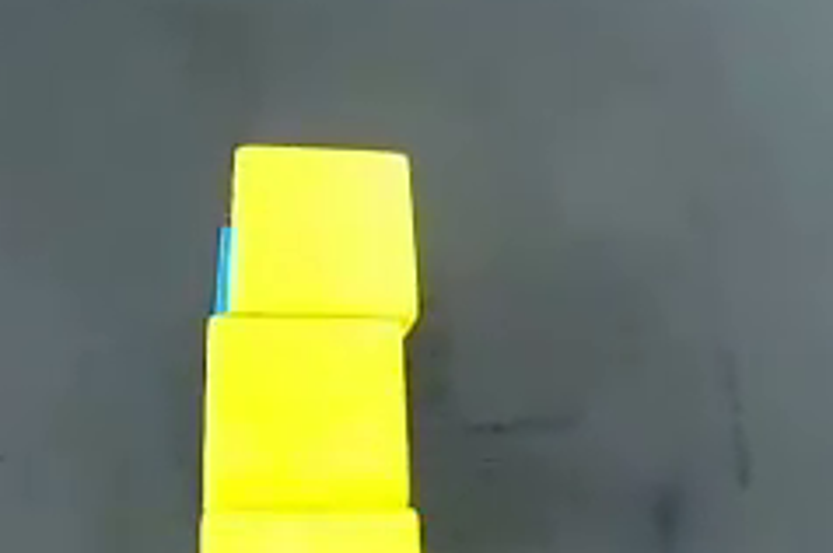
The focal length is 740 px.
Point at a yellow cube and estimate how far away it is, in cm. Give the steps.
Location: (320, 215)
Endpoints: (234, 233), (416, 242)
Span in pixels = sqrt((416 - 234)^2 + (242 - 233)^2) = 182 px
Actual span ≈ 3.0 cm
Distance = focal length * actual span / span in pixels = 740 * 3.0 / 182 = 12.2 cm
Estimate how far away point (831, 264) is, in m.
0.239
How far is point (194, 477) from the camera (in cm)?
18.9
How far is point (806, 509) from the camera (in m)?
0.204
